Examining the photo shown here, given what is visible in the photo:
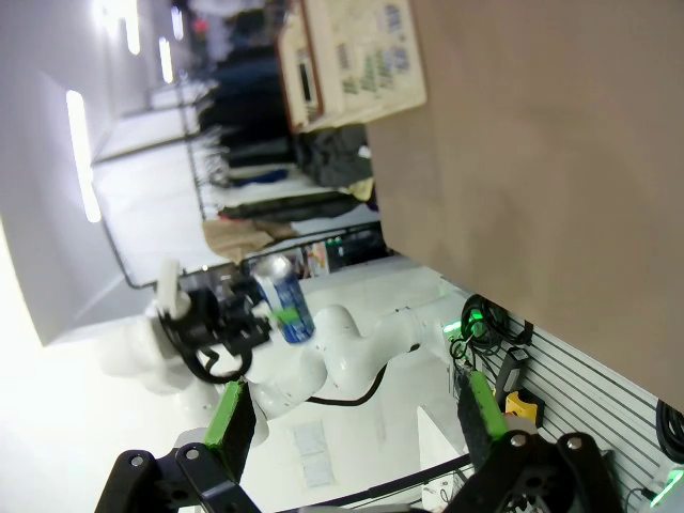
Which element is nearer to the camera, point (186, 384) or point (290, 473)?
point (186, 384)

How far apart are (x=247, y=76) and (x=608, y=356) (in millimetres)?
1774

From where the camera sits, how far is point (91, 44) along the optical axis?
154.0 cm

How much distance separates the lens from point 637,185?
0.293 m

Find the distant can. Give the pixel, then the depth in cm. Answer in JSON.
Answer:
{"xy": [284, 301], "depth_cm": 50.6}

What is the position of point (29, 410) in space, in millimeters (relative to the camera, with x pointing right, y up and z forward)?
(-1609, -782, 1432)

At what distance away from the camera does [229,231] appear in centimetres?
176.0

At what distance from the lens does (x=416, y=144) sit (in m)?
0.757

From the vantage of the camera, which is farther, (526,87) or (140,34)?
(140,34)

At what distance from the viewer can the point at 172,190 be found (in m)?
1.925

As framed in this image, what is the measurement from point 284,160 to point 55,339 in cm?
143.5

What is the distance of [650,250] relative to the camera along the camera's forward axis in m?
0.294

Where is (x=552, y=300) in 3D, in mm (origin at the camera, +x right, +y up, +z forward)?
(279, -55, 462)

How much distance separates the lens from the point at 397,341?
3.045 feet

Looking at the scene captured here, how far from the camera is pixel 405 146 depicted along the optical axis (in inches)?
31.91

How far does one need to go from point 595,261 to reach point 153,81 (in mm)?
2020

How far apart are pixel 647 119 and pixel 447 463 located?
63.6 cm

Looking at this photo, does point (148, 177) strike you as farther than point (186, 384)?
Yes
